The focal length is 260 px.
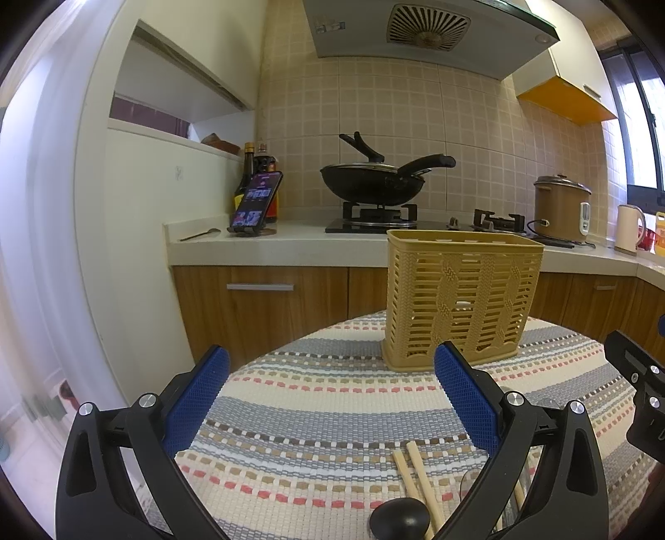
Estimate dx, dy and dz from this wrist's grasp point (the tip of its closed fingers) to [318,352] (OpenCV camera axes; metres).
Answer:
(-0.016, 0.059, 0.174)

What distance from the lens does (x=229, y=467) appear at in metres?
0.145

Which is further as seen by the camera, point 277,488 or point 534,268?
point 534,268

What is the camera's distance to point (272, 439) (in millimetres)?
180

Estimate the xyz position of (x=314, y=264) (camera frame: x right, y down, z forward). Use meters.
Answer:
(-0.031, -0.021, 0.468)

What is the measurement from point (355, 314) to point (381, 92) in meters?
0.932

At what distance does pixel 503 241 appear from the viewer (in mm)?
275

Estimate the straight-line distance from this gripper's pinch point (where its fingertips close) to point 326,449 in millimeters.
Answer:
112

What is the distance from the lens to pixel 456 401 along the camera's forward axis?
8.1 centimetres

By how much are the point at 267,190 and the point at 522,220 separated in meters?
0.838

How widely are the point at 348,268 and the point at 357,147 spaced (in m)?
0.382

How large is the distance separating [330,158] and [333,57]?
507mm

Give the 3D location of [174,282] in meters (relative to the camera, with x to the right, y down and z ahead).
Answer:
(-0.365, 0.016, 0.516)

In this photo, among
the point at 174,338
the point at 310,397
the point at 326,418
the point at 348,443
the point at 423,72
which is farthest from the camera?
the point at 423,72

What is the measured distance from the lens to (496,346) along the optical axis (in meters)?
0.254

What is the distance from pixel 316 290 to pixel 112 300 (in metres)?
0.396

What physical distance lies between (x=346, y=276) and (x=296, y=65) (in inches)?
39.88

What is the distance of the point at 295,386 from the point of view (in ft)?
0.803

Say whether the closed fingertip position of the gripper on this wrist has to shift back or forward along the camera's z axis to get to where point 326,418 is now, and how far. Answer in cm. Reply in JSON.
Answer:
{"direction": "forward", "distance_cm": 7.5}

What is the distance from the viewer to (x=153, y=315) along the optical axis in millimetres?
442

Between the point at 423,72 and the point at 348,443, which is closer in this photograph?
the point at 348,443

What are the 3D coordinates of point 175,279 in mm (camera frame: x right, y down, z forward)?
(-360, 9, 512)

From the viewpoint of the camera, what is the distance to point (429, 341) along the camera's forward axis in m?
0.250

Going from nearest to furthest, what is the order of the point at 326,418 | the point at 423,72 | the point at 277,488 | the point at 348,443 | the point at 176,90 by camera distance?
the point at 277,488
the point at 348,443
the point at 326,418
the point at 176,90
the point at 423,72

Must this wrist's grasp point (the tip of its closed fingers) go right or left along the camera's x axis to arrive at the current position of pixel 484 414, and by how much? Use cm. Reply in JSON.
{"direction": "right", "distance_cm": 4.8}

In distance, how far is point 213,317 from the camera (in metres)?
0.533

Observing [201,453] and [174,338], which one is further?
[174,338]
